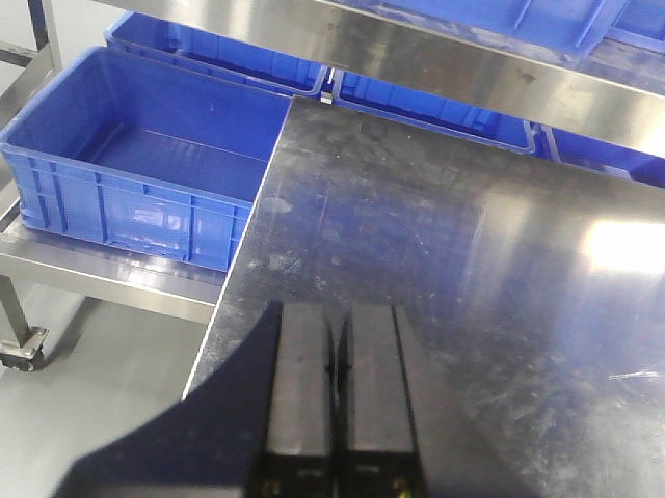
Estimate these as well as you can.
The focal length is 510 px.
Operator: Point column 40, row 297 is how far from point column 56, row 447 (meters)? No need to be exact.
Robot: 0.38 m
Operator: Point column 262, row 370 to point column 552, row 246, how far (meters)? No need to be exact.
Robot: 0.41 m
Operator: What is the distance between the camera and point column 552, row 246 (meters)? No need to be exact.
Robot: 0.45 m
Operator: If I'm looking through this camera, how far away is point column 40, row 297 (meters)? No need to be exact.
Robot: 1.24 m
Operator: In this photo, does point column 56, row 447 lie less than 0.4 m from the point the shot was taken from? True or false?
Robot: false
